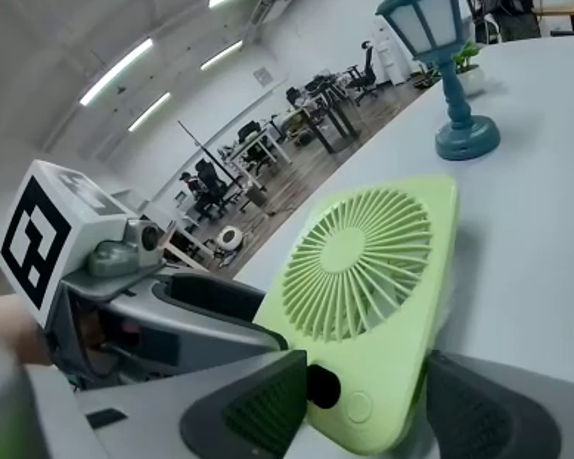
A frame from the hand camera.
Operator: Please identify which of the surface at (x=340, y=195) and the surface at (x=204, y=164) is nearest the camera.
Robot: the surface at (x=340, y=195)
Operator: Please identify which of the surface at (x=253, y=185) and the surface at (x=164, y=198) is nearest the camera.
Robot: the surface at (x=253, y=185)
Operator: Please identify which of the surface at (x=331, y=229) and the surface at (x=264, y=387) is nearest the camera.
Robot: the surface at (x=264, y=387)
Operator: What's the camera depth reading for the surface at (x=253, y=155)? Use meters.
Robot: roughly 4.9 metres
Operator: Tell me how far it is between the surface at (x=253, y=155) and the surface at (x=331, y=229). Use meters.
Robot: roughly 5.1 metres
